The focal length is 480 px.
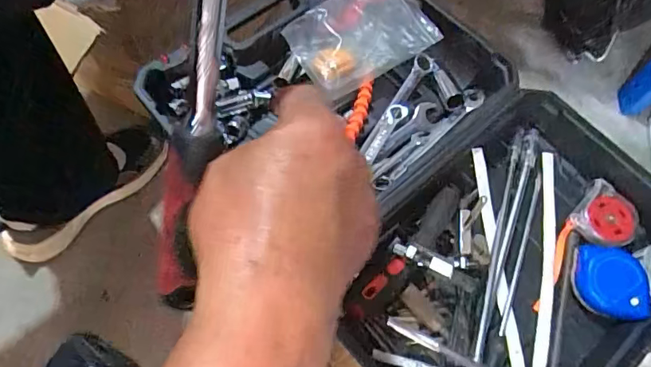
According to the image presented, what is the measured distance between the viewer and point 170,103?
1.719 feet

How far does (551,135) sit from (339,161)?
0.413 m

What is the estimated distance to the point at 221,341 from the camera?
16.1 cm

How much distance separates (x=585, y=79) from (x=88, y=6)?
819mm

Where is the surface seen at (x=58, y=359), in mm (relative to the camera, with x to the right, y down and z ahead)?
(-105, 69, 190)

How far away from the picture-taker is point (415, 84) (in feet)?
1.783

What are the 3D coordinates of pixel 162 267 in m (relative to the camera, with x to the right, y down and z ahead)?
(-0.245, 0.126, 0.724)

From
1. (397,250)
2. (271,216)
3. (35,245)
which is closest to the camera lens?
(271,216)

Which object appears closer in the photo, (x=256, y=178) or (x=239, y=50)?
(x=256, y=178)

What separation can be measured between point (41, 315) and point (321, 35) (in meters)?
0.552

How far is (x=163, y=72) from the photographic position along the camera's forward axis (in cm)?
51.3

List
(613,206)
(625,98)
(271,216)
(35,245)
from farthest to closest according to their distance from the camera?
(625,98)
(35,245)
(613,206)
(271,216)

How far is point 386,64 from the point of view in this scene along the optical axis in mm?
536

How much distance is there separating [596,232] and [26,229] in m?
0.684

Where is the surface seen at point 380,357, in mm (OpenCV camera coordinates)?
(49, 155, 436)

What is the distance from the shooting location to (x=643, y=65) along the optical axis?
837 mm

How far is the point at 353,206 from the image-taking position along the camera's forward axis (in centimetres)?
20.6

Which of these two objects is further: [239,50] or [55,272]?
[55,272]

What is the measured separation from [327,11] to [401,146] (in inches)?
6.59

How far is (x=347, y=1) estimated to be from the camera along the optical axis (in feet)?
1.720

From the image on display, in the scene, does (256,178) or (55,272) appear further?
(55,272)

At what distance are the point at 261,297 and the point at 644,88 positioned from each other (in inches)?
36.07

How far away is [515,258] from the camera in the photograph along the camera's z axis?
1.668ft
